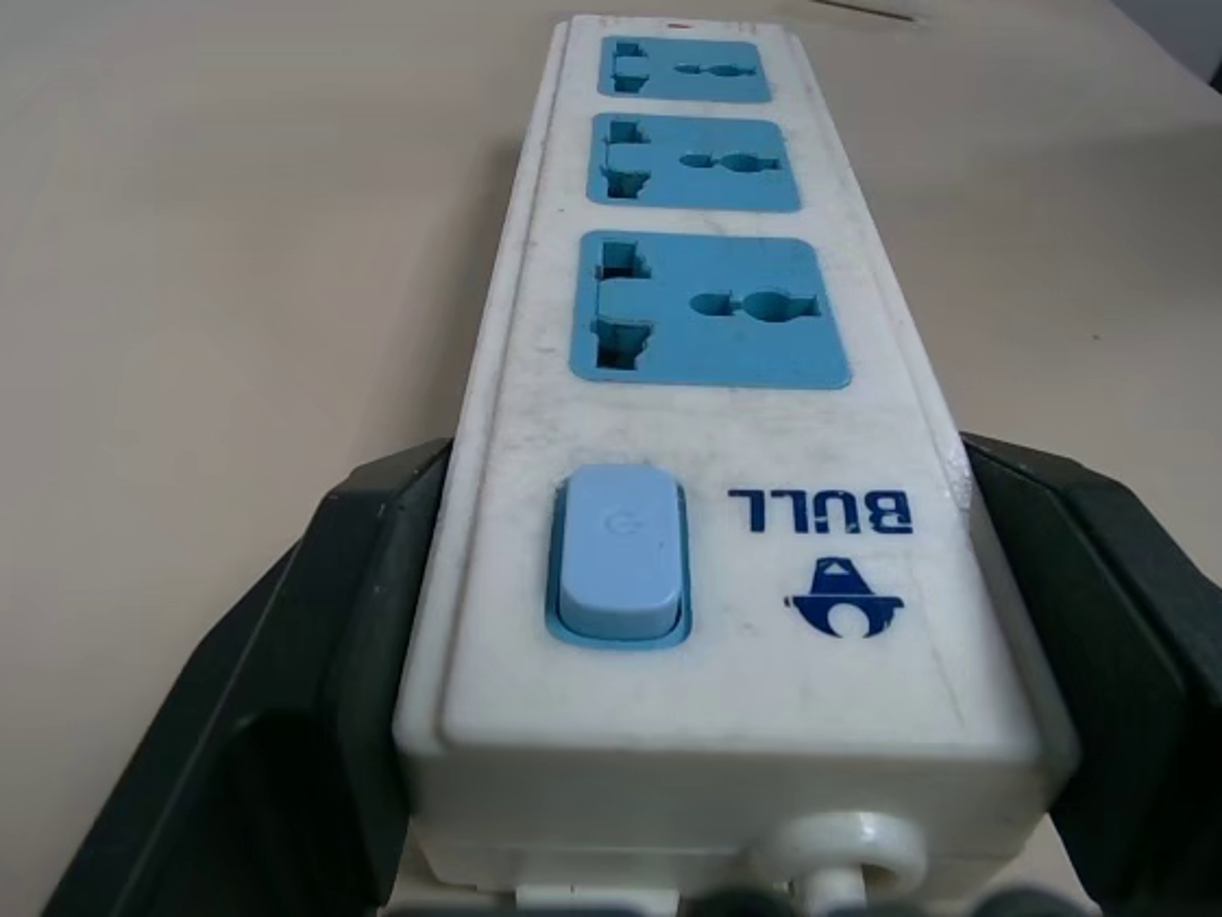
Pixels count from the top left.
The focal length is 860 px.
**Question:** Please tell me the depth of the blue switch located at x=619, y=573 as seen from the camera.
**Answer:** Approx. 73 mm.

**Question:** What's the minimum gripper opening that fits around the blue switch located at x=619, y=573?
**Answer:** Approx. 11 mm.

